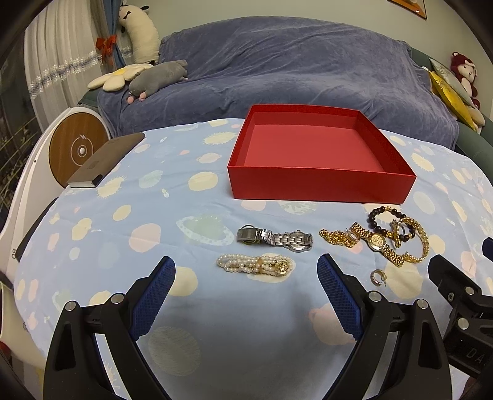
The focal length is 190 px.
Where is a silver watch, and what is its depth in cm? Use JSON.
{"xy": [275, 238], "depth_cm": 18.9}
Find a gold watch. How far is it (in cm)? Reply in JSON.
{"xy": [380, 244], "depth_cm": 16.5}
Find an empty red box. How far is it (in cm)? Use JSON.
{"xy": [317, 184], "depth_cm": 20.6}
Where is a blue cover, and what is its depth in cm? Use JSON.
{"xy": [292, 70], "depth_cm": 89.3}
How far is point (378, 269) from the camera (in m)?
0.149
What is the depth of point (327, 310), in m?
0.135
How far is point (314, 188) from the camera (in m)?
0.211
